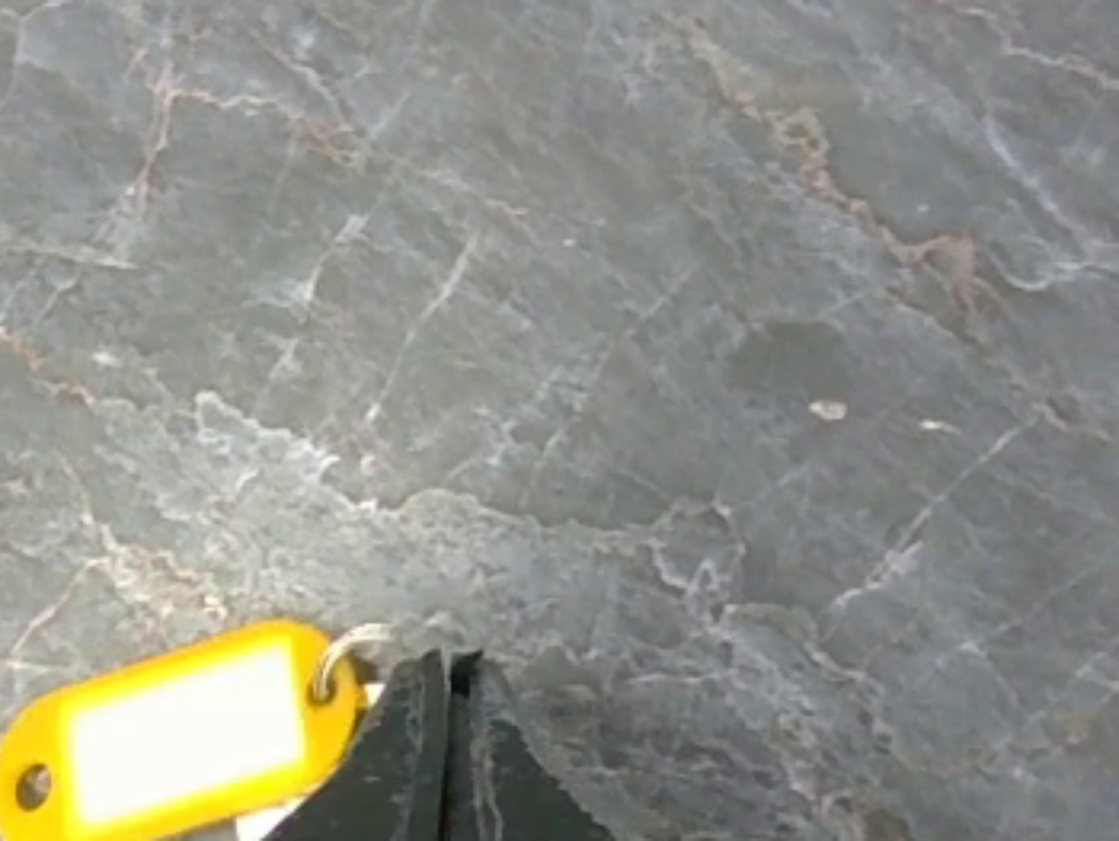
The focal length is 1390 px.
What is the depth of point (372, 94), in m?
0.176
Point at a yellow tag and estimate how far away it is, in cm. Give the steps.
Location: (193, 737)
Opposite edges: (147, 664), (200, 824)
Size in pixels = sqrt((200 - 147)^2 + (824 - 664)^2) = 169 px
True size ≈ 2.0 cm
Depth = focal length * true size / size in pixels = 1390 * 2.0 / 169 = 16.4 cm
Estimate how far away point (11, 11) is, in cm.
18.8
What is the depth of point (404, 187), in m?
0.174
